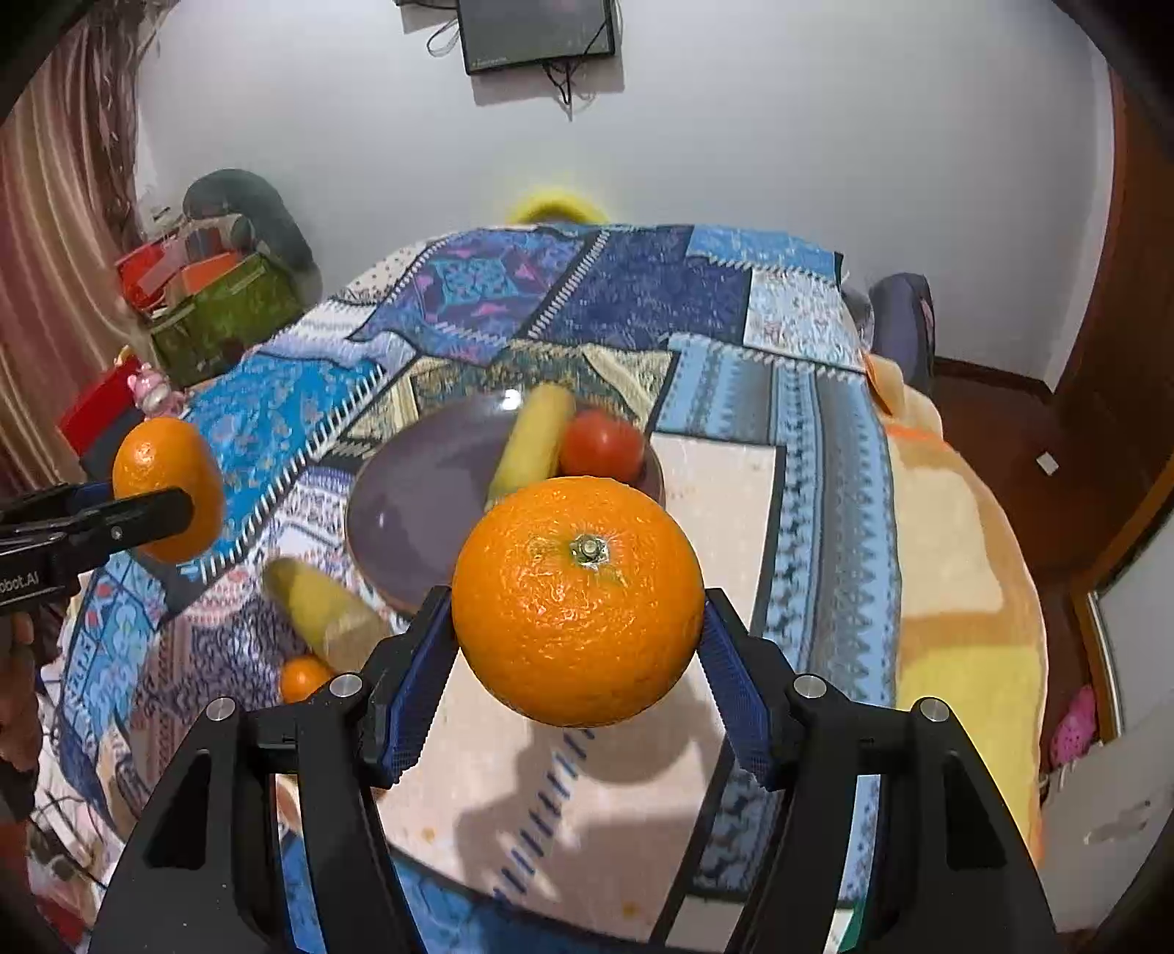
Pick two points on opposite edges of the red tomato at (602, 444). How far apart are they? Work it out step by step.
Physical size ≈ 4.7 cm
Edge pixels: (562, 440), (644, 450)
Size in the image = √((644 - 562)² + (450 - 440)²) = 83 px
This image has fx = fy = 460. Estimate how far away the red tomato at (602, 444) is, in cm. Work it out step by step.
Distance from the camera = focal length · physical size / size in the image = 460 · 4.7 / 83 = 26.0 cm
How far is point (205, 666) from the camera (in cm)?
19.9
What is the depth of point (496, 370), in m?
0.396
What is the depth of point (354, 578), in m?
0.248
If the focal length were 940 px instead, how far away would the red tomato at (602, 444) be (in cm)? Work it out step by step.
Distance from the camera = focal length · physical size / size in the image = 940 · 4.7 / 83 = 53.2 cm
